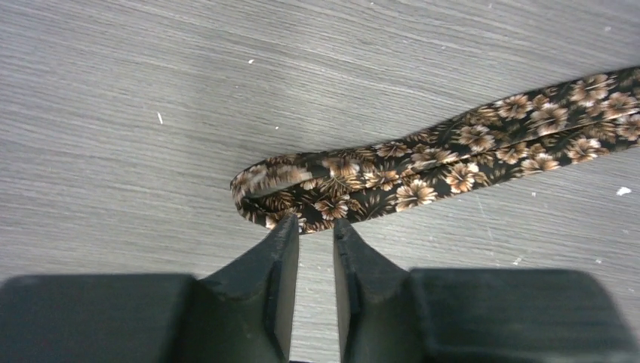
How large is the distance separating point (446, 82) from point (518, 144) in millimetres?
72

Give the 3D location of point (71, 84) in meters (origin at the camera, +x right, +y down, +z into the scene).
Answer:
(-0.154, -0.061, 0.199)

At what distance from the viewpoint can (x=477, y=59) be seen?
23.0 centimetres

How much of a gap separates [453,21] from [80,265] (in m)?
0.31

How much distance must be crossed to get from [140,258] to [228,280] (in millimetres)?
188

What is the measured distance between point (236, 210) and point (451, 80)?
0.18 meters

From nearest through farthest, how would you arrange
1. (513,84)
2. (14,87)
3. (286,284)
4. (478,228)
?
(286,284) < (14,87) < (513,84) < (478,228)

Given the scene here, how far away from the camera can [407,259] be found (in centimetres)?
25.6

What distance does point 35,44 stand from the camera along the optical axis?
0.19 m

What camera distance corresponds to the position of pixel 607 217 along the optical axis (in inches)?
10.74

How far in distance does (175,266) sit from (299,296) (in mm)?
93

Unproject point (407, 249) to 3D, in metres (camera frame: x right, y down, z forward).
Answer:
(0.068, 0.051, 0.254)

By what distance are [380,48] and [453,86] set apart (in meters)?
0.06

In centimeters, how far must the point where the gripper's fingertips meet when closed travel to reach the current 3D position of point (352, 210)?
8.5

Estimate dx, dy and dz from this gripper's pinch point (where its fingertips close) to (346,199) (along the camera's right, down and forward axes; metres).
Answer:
(0.021, -0.007, 0.080)

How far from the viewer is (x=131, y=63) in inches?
7.92

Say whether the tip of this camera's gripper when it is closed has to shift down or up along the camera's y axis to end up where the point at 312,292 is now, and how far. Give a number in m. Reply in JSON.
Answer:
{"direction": "down", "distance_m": 0.066}

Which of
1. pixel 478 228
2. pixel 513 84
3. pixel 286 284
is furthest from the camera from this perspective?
pixel 478 228

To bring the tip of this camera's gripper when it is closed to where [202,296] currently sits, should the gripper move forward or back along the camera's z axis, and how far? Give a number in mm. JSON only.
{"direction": "back", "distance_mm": 115}

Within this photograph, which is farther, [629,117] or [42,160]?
[629,117]

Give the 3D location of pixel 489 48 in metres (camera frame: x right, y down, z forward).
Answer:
(0.120, -0.096, 0.229)

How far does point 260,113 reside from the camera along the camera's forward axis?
218 mm

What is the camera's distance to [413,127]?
0.23 metres

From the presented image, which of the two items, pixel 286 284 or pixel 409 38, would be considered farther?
pixel 409 38

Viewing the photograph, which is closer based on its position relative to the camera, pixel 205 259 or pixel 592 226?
pixel 205 259

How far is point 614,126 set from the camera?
0.25 meters

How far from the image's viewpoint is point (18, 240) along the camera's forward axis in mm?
214
